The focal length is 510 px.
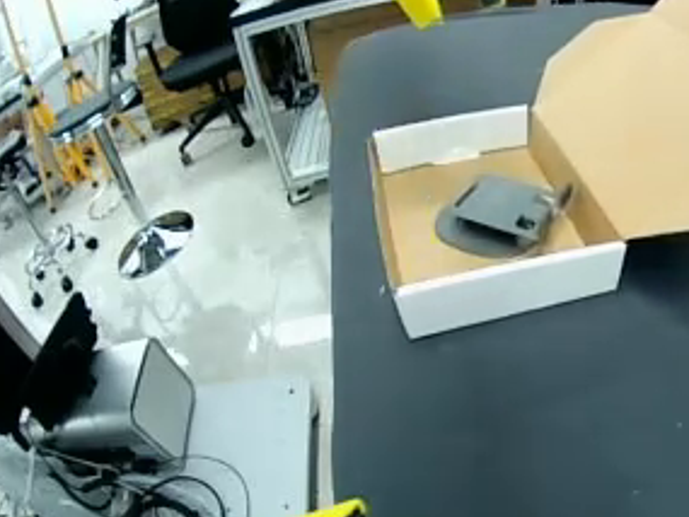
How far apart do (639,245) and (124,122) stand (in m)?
3.362

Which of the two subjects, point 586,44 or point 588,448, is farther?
point 586,44

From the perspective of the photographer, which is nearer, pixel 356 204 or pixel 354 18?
pixel 356 204

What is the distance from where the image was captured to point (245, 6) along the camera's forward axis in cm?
144.1

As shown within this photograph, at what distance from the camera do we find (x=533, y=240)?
12.94 inches

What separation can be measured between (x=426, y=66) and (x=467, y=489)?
55.9cm

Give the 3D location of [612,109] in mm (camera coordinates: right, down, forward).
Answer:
(192, -118, 332)

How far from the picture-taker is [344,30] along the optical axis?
1.614 m

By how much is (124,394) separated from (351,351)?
861 mm

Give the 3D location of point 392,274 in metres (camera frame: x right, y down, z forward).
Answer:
(0.031, 0.010, 0.324)

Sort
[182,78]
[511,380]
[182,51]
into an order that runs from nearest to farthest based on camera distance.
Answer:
[511,380] → [182,78] → [182,51]

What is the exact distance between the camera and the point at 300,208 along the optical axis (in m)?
1.897

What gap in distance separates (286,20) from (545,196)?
1.278 meters

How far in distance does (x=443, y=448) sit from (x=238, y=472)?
2.953 feet

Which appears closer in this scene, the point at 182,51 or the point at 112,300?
the point at 112,300

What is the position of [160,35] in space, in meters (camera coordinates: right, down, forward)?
(-1.108, -1.190, 2.485)

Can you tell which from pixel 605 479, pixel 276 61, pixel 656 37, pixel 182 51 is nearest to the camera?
pixel 605 479

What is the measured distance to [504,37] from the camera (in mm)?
687

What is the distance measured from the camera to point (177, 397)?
114.1 centimetres

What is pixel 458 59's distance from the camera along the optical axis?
646mm

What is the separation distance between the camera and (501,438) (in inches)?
9.86

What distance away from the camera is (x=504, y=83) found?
0.560 meters

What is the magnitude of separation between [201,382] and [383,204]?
1192 millimetres
